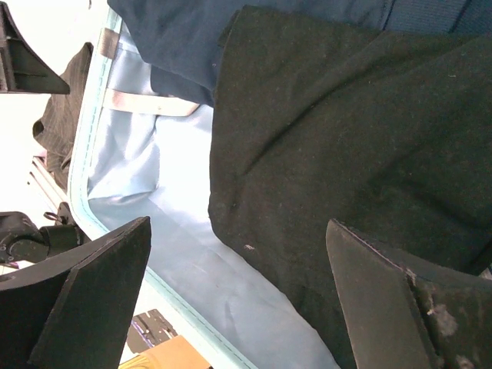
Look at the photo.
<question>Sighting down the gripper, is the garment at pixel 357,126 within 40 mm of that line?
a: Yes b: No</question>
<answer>b</answer>
